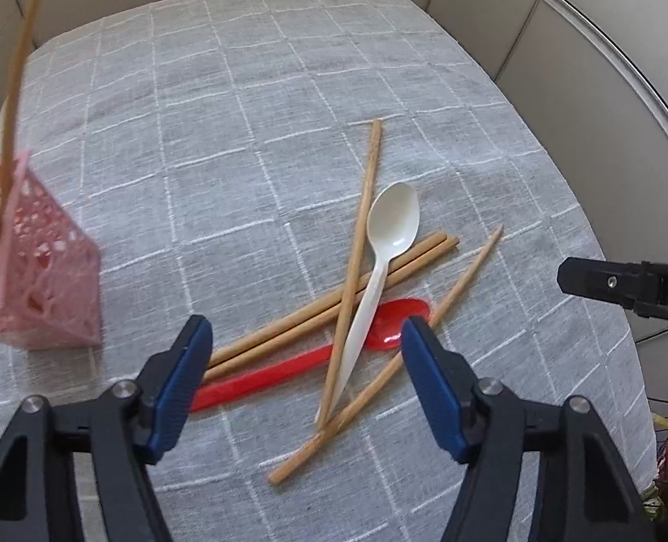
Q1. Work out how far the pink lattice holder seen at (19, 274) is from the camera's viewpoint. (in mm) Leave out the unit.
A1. 90

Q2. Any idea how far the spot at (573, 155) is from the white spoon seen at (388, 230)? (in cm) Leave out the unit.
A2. 62

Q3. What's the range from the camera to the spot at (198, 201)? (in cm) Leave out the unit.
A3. 21

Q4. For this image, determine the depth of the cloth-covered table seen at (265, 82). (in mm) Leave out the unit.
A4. 266

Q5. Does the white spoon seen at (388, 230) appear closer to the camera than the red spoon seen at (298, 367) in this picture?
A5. No.

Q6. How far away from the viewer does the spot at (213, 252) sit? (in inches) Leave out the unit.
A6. 8

